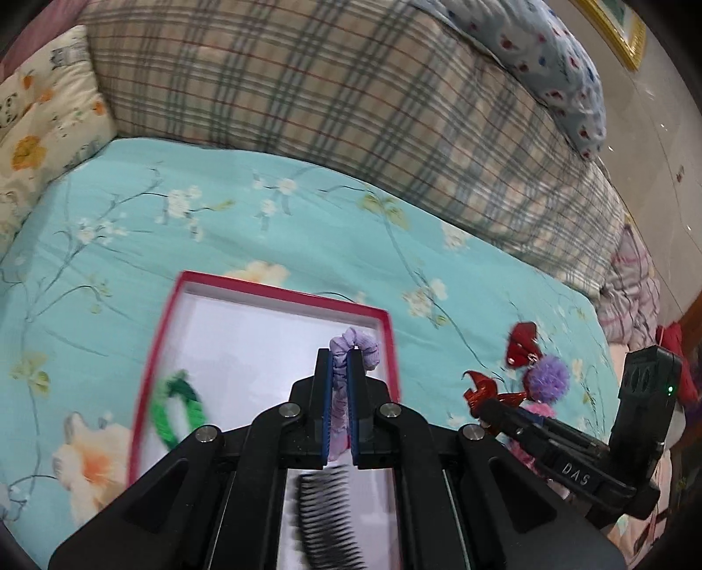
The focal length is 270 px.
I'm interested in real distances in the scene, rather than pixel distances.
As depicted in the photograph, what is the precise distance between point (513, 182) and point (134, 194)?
60.8cm

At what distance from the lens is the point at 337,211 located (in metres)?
0.34

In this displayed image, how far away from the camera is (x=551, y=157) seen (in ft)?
1.21

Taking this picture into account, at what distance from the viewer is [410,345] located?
1.008 ft

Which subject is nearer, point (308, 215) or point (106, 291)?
point (106, 291)

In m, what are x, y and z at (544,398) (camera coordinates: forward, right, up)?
(0.276, 0.291, -0.157)

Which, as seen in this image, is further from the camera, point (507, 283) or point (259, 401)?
point (507, 283)

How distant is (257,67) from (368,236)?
277 mm

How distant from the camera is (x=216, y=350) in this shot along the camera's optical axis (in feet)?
0.72

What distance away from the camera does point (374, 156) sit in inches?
14.23

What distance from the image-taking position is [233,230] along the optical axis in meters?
0.29

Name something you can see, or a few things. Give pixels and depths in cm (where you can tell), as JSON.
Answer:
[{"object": "lilac scrunchie tie", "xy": [369, 352]}, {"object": "green hair tie", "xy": [169, 412]}, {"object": "black comb", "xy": [327, 518], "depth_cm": 15.8}, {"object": "bed", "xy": [307, 228], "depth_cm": 31.9}, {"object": "folded plaid blanket", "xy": [351, 110], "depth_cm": 30.9}, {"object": "shallow red-rimmed box", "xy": [281, 296], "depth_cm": 25.8}]

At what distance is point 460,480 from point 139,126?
0.54 meters

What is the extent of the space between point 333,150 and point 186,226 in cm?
22.6

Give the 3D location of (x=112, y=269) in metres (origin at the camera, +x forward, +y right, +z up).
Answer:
(0.215, -0.240, 0.019)

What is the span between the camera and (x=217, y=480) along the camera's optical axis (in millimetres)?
56

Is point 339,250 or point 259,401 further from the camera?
point 339,250

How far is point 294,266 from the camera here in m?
0.30
